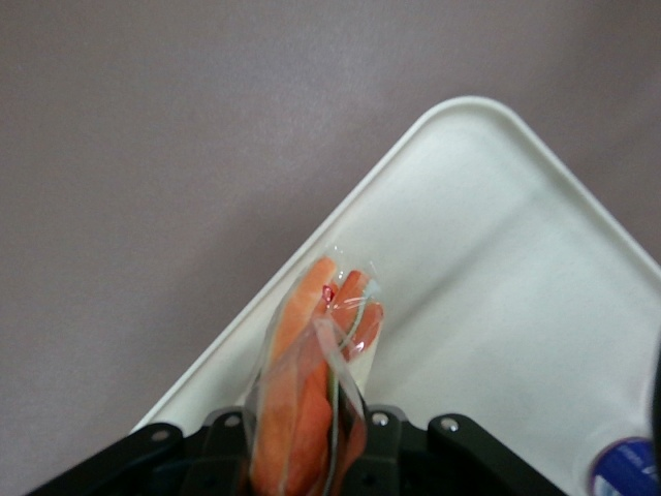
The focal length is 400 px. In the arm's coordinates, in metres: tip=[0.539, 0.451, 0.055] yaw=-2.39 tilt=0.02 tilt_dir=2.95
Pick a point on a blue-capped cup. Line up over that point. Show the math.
Blue-capped cup: at (625, 464)
Spot straight below the gripper: (310, 385)
Gap right in the picture ≈ 0.166 m
Gap up in the picture ≈ -0.076 m
Picture right, in the arm's axes = (cos(yaw), sin(yaw)) = (cos(-2.39), sin(-2.39)) = (-0.731, -0.683)
Picture up, in the arm's axes = (-sin(yaw), cos(yaw)) = (0.683, -0.731)
Move = gap right * picture right + gap up * picture up = 0.166 * (-0.731, -0.683) + (-0.076) * (0.683, -0.731) = (-0.173, -0.058) m
Goal = tip + move = (0.539, 0.451) + (-0.173, -0.058) = (0.366, 0.393) m
Distance to move = sqrt((-0.173)^2 + (-0.058)^2) = 0.182 m
Lined up before the move (within 0.02 m)? 0.182 >= 0.02, so no
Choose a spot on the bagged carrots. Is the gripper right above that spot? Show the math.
Bagged carrots: at (315, 388)
Spot straight below the gripper: (310, 385)
Gap right in the picture ≈ 0.004 m
Gap up in the picture ≈ 0.018 m
Picture right, in the arm's axes = (cos(yaw), sin(yaw)) = (cos(-2.39), sin(-2.39)) = (-0.731, -0.683)
Picture up, in the arm's axes = (-sin(yaw), cos(yaw)) = (0.683, -0.731)
Move = gap right * picture right + gap up * picture up = 0.004 * (-0.731, -0.683) + 0.018 * (0.683, -0.731) = (0.009, -0.016) m
Goal = tip + move = (0.539, 0.451) + (0.009, -0.016) = (0.548, 0.435) m
Distance to move = sqrt(0.009^2 + (-0.016)^2) = 0.018 m
Lined up (within 0.02 m)? 0.018 < 0.02, so yes
